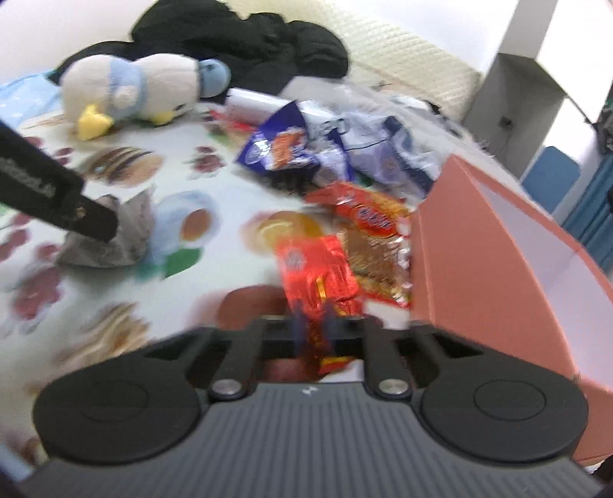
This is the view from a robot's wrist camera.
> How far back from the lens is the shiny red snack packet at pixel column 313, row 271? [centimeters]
15.5
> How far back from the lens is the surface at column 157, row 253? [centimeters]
19.7
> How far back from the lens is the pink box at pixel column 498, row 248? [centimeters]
15.0
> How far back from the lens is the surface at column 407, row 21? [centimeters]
142.7
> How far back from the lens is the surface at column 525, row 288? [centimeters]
11.1
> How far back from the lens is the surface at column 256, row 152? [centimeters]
32.0
